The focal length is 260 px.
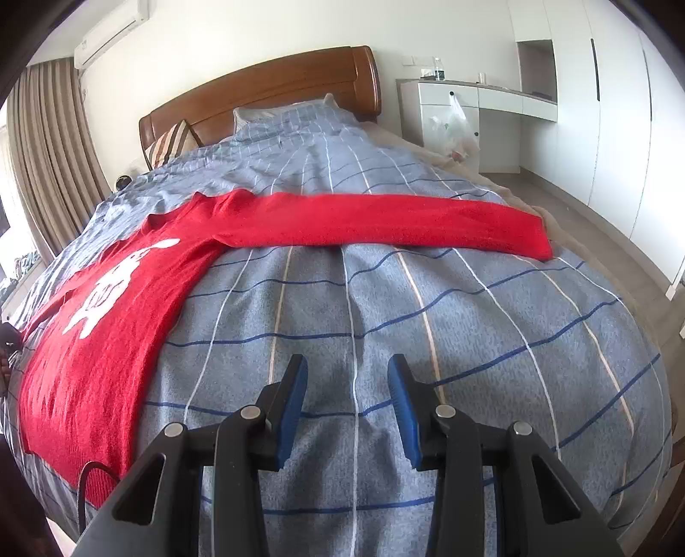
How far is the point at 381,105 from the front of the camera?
143.1cm

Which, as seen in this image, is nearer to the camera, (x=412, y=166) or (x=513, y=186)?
(x=412, y=166)

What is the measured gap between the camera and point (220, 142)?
1204mm

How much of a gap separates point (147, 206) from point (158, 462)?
91.0 centimetres

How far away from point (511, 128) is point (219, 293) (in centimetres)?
254.3

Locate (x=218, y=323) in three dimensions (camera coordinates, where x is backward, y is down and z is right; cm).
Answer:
(-17.4, 2.1, -9.2)

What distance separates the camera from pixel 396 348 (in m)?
0.14

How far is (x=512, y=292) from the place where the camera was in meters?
0.14

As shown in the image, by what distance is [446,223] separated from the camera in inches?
8.31

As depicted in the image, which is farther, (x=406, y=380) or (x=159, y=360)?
(x=159, y=360)

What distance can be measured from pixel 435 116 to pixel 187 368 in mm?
1657

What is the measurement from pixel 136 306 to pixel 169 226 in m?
0.23

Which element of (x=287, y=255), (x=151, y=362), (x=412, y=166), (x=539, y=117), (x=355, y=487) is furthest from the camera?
(x=539, y=117)

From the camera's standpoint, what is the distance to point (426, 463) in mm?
63

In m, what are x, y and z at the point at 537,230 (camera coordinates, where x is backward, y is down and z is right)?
(-0.191, -0.058, 0.177)

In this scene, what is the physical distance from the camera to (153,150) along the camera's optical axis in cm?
131.2

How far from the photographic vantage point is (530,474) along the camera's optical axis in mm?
44
